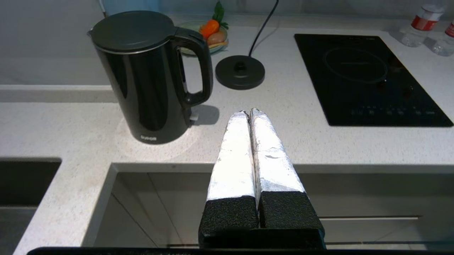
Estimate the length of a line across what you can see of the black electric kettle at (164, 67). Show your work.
Actual size ≈ 17.8 cm
Opposite edges: (113, 90), (208, 49)
Size in pixels = √((208 − 113)² + (90 − 49)²) = 103 px
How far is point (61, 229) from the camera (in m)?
0.383
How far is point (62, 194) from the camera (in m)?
0.422
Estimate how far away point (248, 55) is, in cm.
72.8
